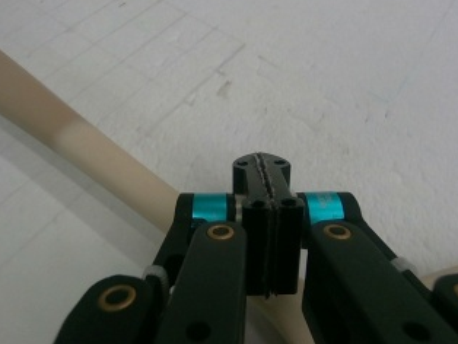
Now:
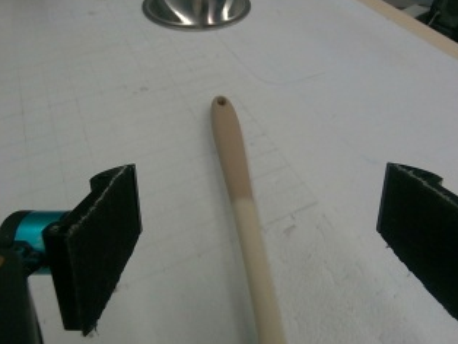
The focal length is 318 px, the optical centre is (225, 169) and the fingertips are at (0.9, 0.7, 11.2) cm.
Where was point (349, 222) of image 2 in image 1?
[294, 53]
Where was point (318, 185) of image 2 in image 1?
[236, 25]
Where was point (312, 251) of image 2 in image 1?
[266, 103]
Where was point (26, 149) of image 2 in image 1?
out of view
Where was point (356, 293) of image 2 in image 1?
[343, 130]
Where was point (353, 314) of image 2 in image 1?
[352, 155]
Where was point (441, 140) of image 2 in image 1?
out of view
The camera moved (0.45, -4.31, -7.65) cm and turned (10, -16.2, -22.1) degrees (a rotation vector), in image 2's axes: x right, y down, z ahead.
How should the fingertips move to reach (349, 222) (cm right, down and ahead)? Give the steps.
In image 1: (294, 53)
Lens distortion: small
Corrected for the turn = (294, 53) rotated by (-10, 16.2, 22.1) degrees = (423, 156)
Disparity in x = 423 - 349 = 74 px
Pixels from centre = 423 - 225 = 198 px
Depth = (focal length * move right - pixels from centre * move ahead) / disparity = (318 * 0.45 - 198 * (-7.65)) / 74 = (143.1 - (-1514.7)) / 74 = 1657.8 / 74 = 22.4 cm
Right of the camera = (x - centre x) * depth / focal length = (349 - 225) * 22.4 / 318 = 8.7 cm
Down from the camera = (y - centre y) * depth / focal length = (222 - 169) * 22.4 / 318 = 3.7 cm
Offset = (right, down, depth) - fingertips = (8.7, 3.7, 22.4) - (0.9, 0.7, 11.2) = (7.8, 3.0, 11.2) cm
If I closed now, would that point be between the fingertips? no
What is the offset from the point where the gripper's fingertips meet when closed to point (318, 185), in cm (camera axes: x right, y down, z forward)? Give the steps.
In image 1: (236, 25)
Lens distortion: small
Corrected for the turn = (236, 25) rotated by (-10, 16.2, 22.1) degrees = (369, 111)
Disparity in y = 111 - 185 = -74 px
Pixels from centre = 111 - 169 = -58 px
Depth = (focal length * move down - pixels from centre * move ahead) / disparity = (318 * (-4.31) - (-58) * (-7.65)) / (-74) = (-1370.58 - 443.7) / (-74) = -1814.28 / (-74) = 24.5 cm
Right of the camera = (x - centre x) * depth / focal length = (318 - 225) * 24.5 / 318 = 7.2 cm
Down from the camera = (y - centre y) * depth / focal length = (185 - 169) * 24.5 / 318 = 1.2 cm
Offset = (right, down, depth) - fingertips = (7.2, 1.2, 24.5) - (0.9, 0.7, 11.2) = (6.3, 0.5, 13.3) cm
If I closed now, would that point be between the fingertips? no
